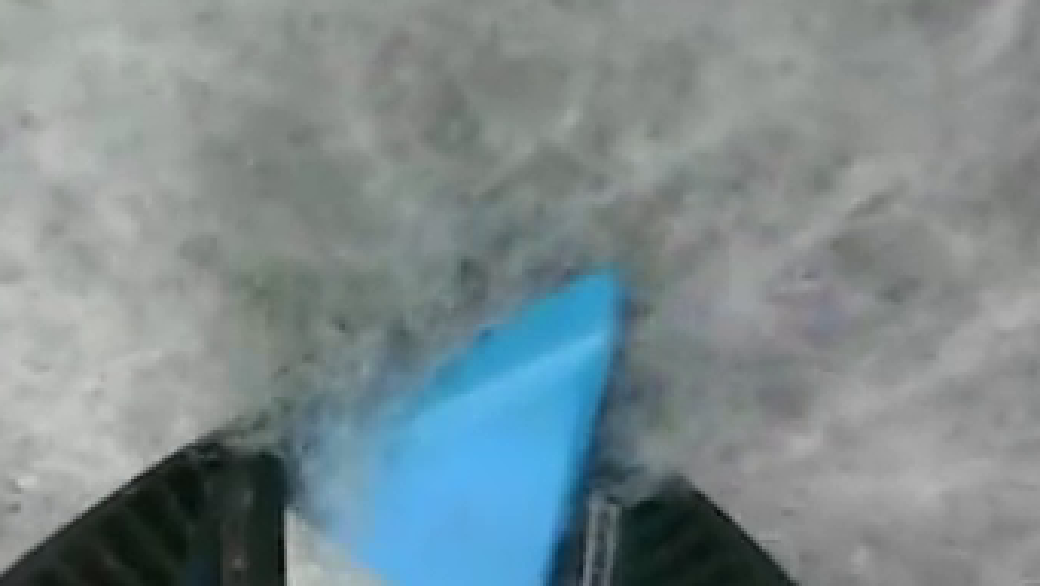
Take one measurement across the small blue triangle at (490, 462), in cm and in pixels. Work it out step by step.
True size ≈ 2.0 cm
Edge pixels: (352, 431), (581, 484)
Size in the image = √((581 - 352)² + (484 - 431)²) = 235 px
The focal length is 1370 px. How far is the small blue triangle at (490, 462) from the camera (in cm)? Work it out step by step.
Depth = focal length · true size / size in the image = 1370 · 2.0 / 235 = 11.7 cm
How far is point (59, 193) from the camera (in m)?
0.10
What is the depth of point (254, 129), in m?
0.10
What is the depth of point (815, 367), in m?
0.11
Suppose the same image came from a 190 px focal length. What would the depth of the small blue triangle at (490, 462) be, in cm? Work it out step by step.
Depth = focal length · true size / size in the image = 190 · 2.0 / 235 = 1.6 cm
